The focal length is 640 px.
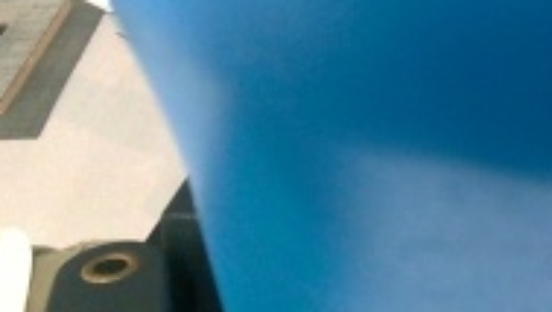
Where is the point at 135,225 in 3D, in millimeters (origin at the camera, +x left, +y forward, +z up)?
(234, 1160, -119)

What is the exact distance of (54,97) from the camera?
1442 millimetres

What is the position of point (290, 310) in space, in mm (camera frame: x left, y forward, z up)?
(-2, 66, -16)

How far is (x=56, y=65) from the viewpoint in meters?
1.523

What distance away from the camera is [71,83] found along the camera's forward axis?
1.474 metres

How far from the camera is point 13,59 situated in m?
1.538

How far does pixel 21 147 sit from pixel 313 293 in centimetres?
138.6

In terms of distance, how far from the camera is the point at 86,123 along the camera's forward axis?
1.375 m

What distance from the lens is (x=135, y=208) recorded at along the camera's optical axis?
1186mm

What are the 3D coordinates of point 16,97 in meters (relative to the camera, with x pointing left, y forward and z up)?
(0.547, 1.462, 0.129)

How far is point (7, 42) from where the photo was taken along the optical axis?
1.586 metres

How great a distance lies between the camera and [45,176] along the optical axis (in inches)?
50.68

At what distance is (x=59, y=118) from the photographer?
139.7 centimetres
